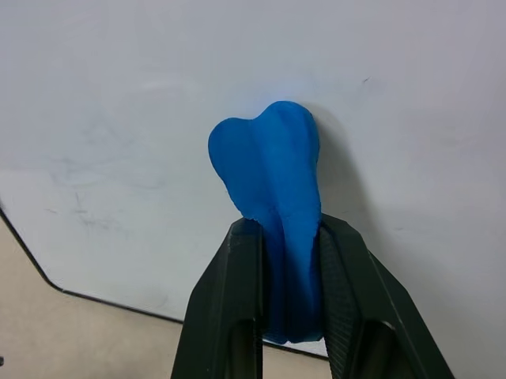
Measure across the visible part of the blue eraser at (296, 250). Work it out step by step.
True size ≈ 6.4 cm
Edges: (256, 118), (322, 334)
Size in the image = sqrt((322 - 256)^2 + (334 - 118)^2) = 226 px
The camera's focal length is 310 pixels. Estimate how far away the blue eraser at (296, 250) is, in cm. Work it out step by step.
Distance from the camera = focal length * true size / size in the image = 310 * 6.4 / 226 = 8.8 cm
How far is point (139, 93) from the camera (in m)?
0.109
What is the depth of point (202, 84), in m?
0.103
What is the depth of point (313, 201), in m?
0.084
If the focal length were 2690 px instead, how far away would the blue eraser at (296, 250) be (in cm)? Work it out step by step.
Distance from the camera = focal length * true size / size in the image = 2690 * 6.4 / 226 = 76.2 cm
